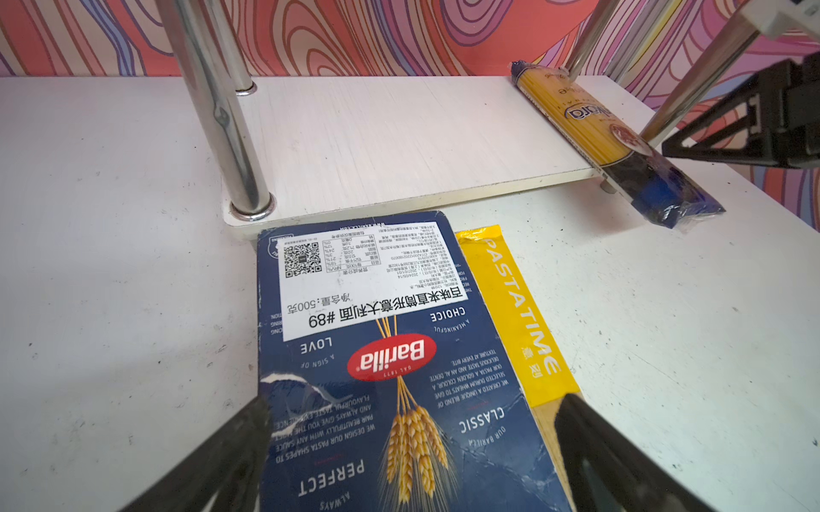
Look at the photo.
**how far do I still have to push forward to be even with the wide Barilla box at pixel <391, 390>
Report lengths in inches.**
1.6 inches

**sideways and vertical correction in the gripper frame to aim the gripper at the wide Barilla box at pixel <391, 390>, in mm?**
Left 11 millimetres and down 42 millimetres

